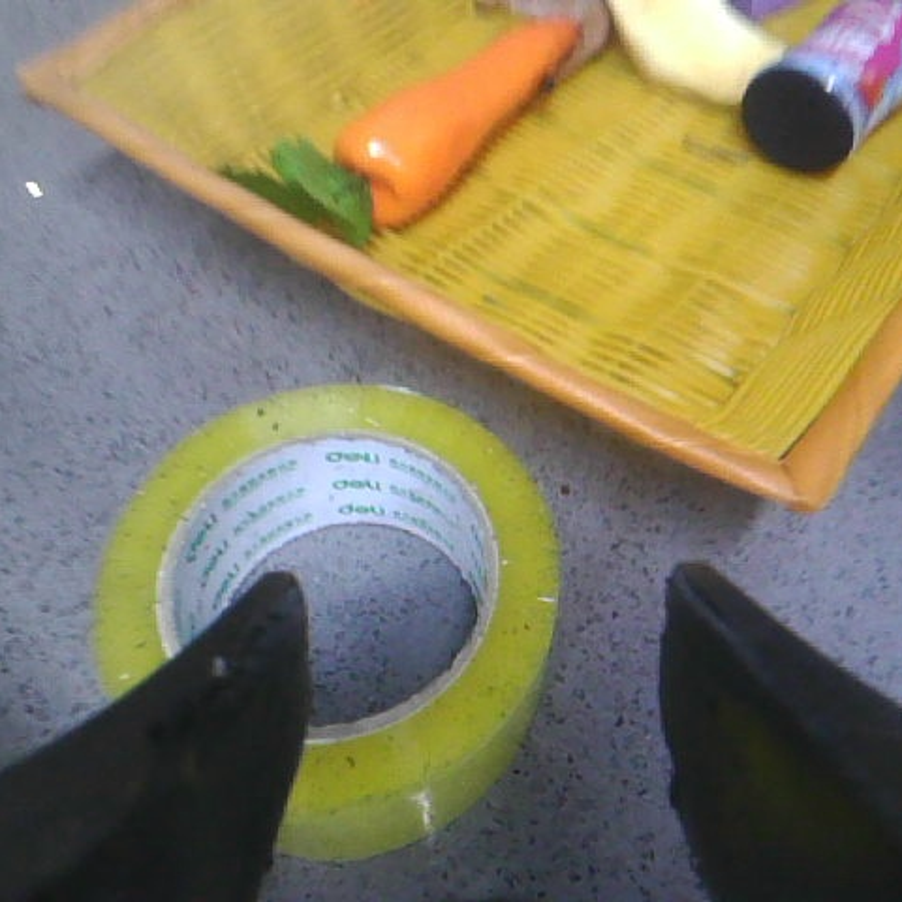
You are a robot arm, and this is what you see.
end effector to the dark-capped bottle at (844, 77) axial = 0.26 metres
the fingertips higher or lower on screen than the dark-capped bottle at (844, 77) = Lower
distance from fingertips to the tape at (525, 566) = 0.11 metres
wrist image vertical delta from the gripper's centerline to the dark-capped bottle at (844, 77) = Up: 0.07 metres
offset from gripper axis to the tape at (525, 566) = Right: 0.01 metres, down: 0.04 metres
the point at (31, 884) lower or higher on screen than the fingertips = Lower
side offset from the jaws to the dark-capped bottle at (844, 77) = Right: 0.14 metres
